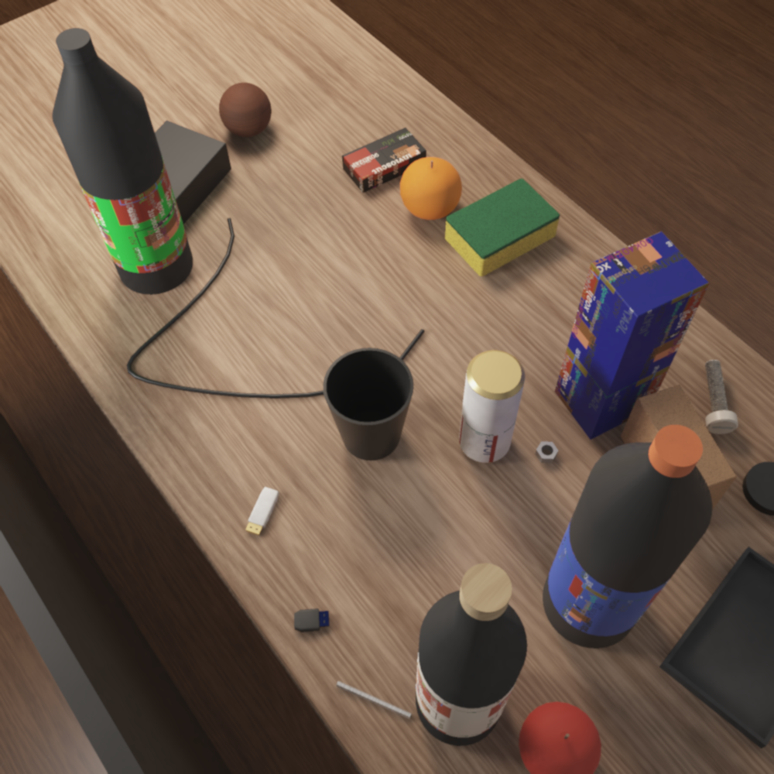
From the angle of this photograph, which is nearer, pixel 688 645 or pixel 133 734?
pixel 133 734

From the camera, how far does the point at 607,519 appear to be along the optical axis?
24.14 inches

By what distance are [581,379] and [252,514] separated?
35.0cm

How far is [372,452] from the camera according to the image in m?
0.886

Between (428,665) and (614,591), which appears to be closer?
(428,665)

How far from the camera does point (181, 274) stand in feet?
3.354

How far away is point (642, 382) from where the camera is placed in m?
0.861

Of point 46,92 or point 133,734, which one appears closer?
point 133,734

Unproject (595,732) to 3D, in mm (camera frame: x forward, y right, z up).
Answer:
(721, 169, -280)

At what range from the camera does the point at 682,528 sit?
0.598 m

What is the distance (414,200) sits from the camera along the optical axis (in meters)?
1.035

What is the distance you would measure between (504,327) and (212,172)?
1.338 feet

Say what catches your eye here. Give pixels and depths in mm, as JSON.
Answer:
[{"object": "sponge", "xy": [501, 227], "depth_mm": 1021}]

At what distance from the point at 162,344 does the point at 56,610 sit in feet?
1.128

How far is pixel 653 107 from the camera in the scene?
2.347 m

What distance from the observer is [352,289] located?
1025 millimetres

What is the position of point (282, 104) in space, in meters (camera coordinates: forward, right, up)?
(1.188, -0.140, 0.377)

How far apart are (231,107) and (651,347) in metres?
0.614
